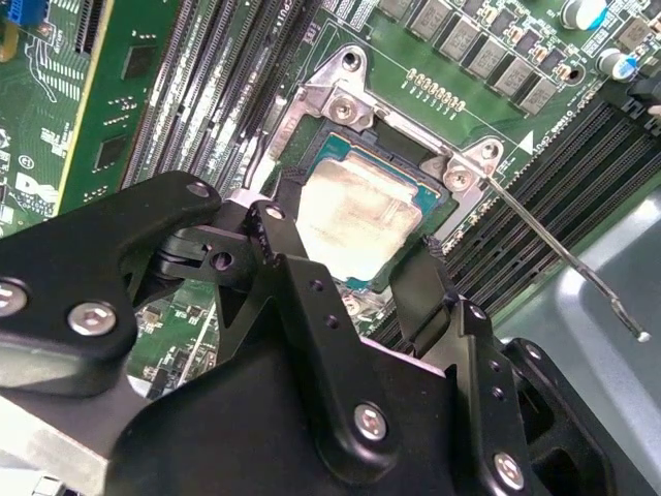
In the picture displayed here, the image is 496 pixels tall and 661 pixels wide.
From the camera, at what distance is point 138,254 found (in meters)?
0.079

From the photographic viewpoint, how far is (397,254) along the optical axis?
6.37 inches

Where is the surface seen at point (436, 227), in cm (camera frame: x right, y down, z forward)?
(4.2, -0.7, 15.8)

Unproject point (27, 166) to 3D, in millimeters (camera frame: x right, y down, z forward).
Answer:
(-109, -29, 146)

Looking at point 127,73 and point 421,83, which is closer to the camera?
point 127,73

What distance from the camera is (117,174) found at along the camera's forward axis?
0.135 m

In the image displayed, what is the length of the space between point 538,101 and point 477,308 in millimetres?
65

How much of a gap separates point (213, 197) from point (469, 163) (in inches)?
3.36

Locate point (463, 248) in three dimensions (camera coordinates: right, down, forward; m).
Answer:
(0.053, 0.001, 0.161)

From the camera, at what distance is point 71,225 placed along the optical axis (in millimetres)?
72

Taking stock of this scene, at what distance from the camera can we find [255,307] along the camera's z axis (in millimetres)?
97

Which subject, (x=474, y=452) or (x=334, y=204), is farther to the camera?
(x=334, y=204)

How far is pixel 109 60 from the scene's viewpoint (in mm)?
98

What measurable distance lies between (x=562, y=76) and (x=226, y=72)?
0.339ft

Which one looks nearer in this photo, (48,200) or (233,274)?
(233,274)

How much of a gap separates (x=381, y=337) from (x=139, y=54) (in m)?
0.147

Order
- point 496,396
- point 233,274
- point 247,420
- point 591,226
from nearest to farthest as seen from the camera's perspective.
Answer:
point 247,420 → point 496,396 → point 233,274 → point 591,226

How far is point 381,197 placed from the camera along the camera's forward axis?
0.468 feet

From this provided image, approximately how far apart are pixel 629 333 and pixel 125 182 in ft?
0.603

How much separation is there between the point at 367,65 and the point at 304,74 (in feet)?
0.064

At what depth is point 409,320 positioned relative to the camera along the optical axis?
132mm

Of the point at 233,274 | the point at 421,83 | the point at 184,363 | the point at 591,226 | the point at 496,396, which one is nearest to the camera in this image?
the point at 496,396

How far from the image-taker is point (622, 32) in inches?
4.64
